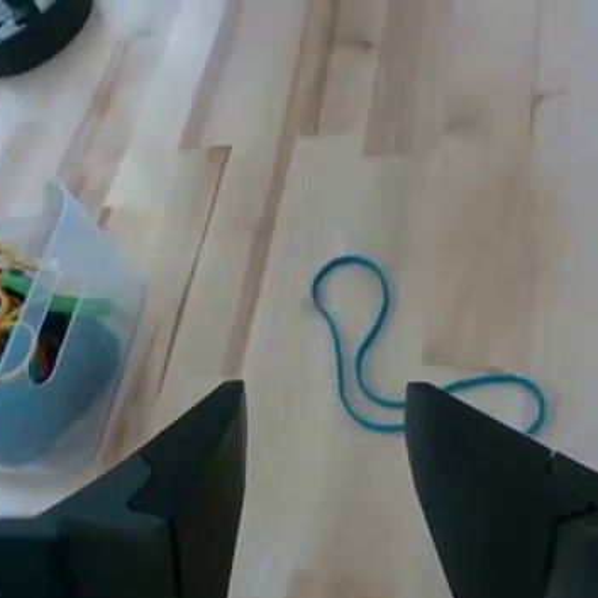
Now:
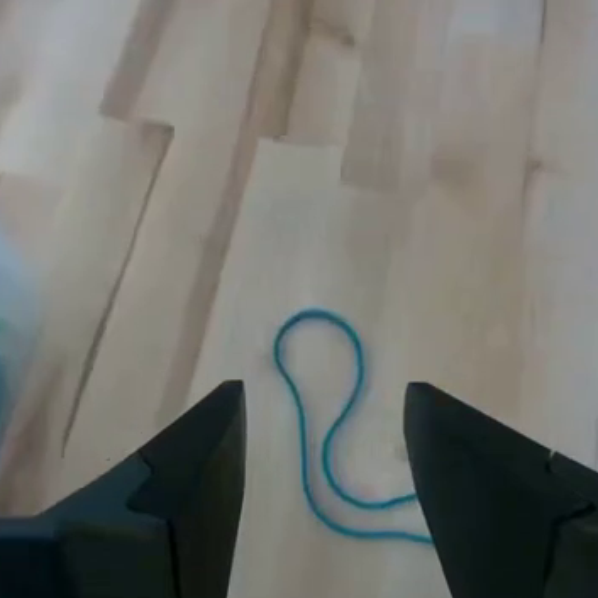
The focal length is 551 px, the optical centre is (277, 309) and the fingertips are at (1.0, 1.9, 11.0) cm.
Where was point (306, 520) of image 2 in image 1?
[341, 420]
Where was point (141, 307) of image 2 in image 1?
[211, 282]
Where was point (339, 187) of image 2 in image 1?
[362, 160]
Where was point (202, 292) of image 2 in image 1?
[256, 262]
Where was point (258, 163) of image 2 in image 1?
[295, 158]
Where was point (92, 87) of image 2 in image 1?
[172, 132]
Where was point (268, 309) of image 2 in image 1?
[307, 264]
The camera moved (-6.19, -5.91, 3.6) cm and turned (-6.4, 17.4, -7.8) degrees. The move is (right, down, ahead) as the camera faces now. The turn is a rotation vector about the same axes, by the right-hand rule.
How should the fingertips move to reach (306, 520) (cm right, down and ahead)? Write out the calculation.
In image 1: (341, 420)
Lens distortion: small
Corrected for the turn = (341, 420) rotated by (6.4, -17.4, 7.8) degrees = (161, 354)
Shift in y = 354 - 520 = -166 px
Pixels from centre = 354 - 309 = 45 px
Depth = (focal length * move down - pixels from centre * move ahead) / shift = (551 * (-5.91) - 45 * 3.6) / (-166) = (-3256.41 - 162) / (-166) = -3418.41 / (-166) = 20.6 cm
Right of the camera = (x - centre x) * depth / focal length = (306 - 277) * 20.6 / 551 = 1.1 cm
Down from the camera = (y - centre y) * depth / focal length = (520 - 309) * 20.6 / 551 = 7.9 cm
From the fingertips = (right, down, depth) - fingertips = (1.1, 7.9, 20.6) - (1.0, 1.9, 11.0) = (0.1, 6.0, 9.6) cm
Between the fingers? no
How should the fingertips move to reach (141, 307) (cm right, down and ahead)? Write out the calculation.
In image 1: (211, 282)
Lens distortion: small
Corrected for the turn = (211, 282) rotated by (6.4, -17.4, 7.8) degrees = (37, 192)
Shift in y = 192 - 307 = -115 px
Pixels from centre = 192 - 309 = -117 px
Depth = (focal length * move down - pixels from centre * move ahead) / shift = (551 * (-5.91) - (-117) * 3.6) / (-115) = (-3256.41 - (-421.2)) / (-115) = -2835.21 / (-115) = 24.7 cm
Right of the camera = (x - centre x) * depth / focal length = (141 - 277) * 24.7 / 551 = -6.1 cm
Down from the camera = (y - centre y) * depth / focal length = (307 - 309) * 24.7 / 551 = -0.1 cm
From the fingertips = (right, down, depth) - fingertips = (-6.1, -0.1, 24.7) - (1.0, 1.9, 11.0) = (-7.1, -2.0, 13.7) cm
Between the fingers? no
